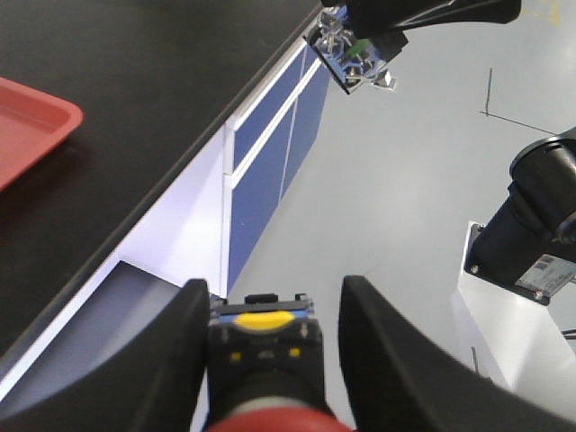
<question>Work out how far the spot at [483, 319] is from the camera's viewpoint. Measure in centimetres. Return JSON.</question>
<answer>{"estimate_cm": 49.0}</answer>
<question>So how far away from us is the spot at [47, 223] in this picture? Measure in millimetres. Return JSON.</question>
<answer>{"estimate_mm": 498}</answer>
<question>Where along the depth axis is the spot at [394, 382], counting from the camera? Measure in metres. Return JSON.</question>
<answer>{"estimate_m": 0.077}</answer>
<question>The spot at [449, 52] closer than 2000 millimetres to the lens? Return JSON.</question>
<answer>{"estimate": false}</answer>
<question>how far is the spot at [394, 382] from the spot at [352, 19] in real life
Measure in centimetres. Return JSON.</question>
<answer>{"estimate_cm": 17.4}</answer>
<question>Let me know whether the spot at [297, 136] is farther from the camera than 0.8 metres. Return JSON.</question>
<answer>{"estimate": true}</answer>
